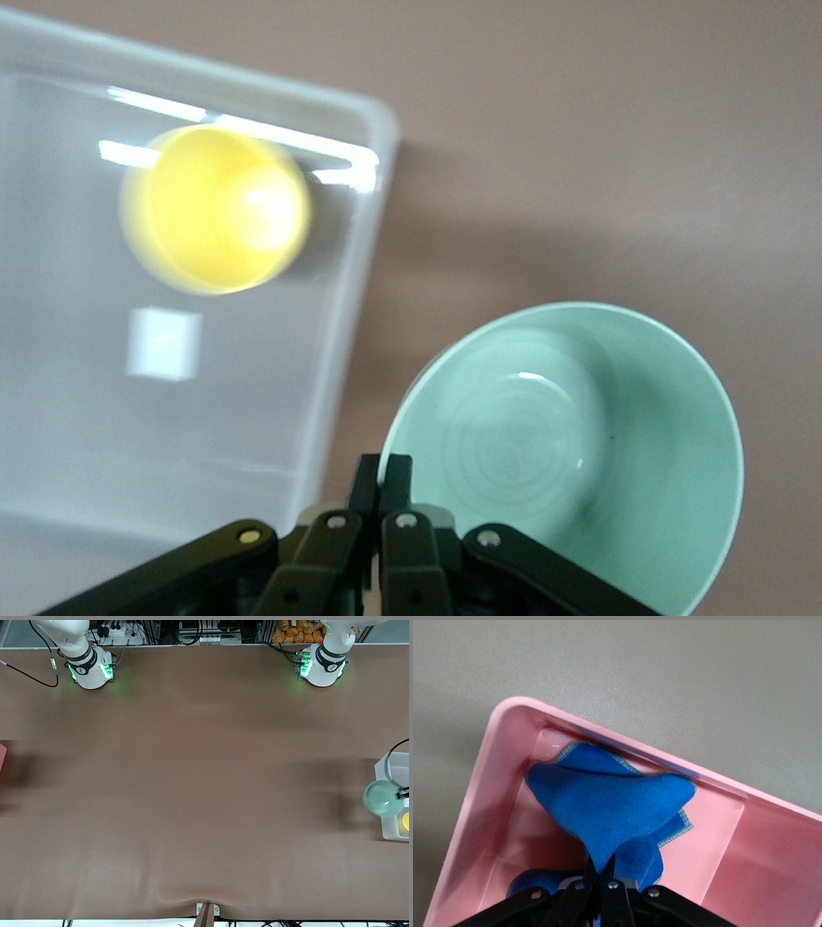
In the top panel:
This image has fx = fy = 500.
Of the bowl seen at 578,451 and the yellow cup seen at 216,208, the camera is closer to the bowl.
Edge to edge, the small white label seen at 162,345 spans 4.7 centimeters.
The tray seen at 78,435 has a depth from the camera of 33.8 centimeters.
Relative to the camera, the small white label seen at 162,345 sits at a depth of 32.8 centimeters.
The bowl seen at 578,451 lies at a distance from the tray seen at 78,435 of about 32.8 centimeters.
